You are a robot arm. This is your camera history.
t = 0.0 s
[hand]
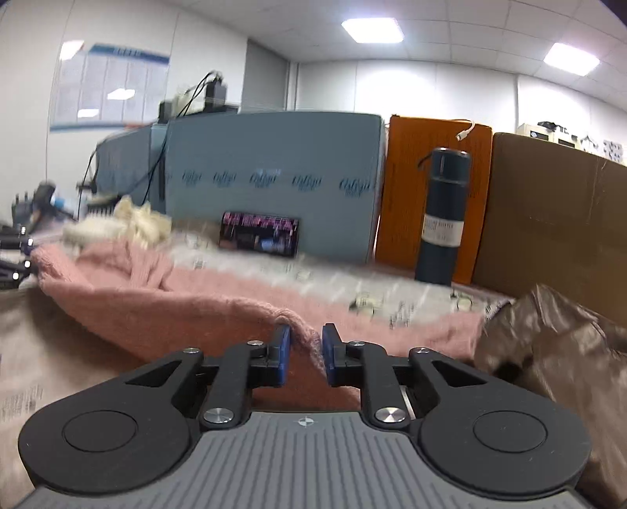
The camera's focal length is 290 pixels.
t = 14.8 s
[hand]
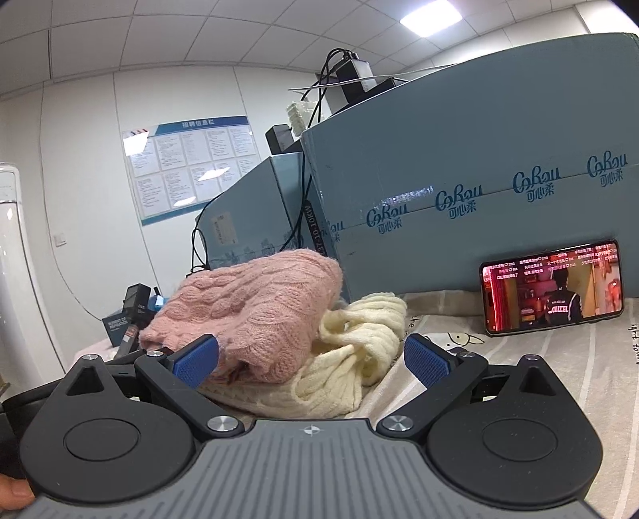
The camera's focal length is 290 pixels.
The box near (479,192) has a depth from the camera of twenty-six centimetres.
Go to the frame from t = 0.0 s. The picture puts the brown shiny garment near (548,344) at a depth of seventeen centimetres.
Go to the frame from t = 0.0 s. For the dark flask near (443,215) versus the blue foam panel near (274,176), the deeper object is the blue foam panel.
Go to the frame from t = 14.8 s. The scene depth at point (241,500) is four centimetres.
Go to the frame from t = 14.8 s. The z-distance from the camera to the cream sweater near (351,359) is twenty-four centimetres.
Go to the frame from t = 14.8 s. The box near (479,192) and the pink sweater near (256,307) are twenty-four centimetres apart.
